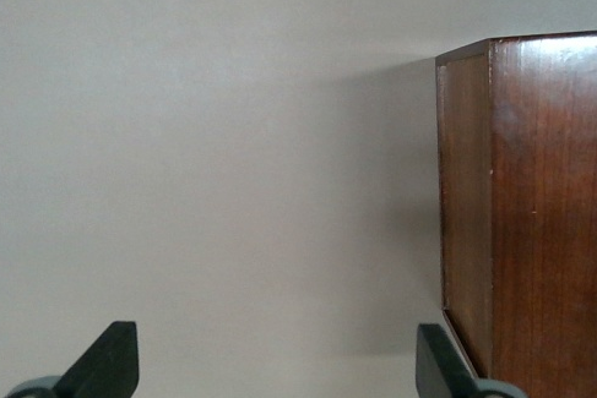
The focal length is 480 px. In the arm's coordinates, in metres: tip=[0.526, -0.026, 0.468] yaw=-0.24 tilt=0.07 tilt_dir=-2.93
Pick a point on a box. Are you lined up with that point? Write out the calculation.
Box: at (580, 224)
Where the gripper would land: (321, 173)
Error right in the image: about 0.233 m
Error up in the image: about -0.020 m
Image right, in the arm's axes = (cos(yaw), sin(yaw)) = (cos(-0.24), sin(-0.24)) = (0.971, -0.238)
Image up, in the arm's axes = (-sin(yaw), cos(yaw)) = (0.238, 0.971)
Move = error right * image right + error up * image up = 0.233 * (0.971, -0.238) + (-0.020) * (0.238, 0.971) = (0.221, -0.075) m
Goal = tip + move = (0.526, -0.026) + (0.221, -0.075) = (0.747, -0.101) m
Distance to move = sqrt(0.221^2 + (-0.075)^2) = 0.233 m
Lined up (within 0.02 m)? 0.233 >= 0.02, so no
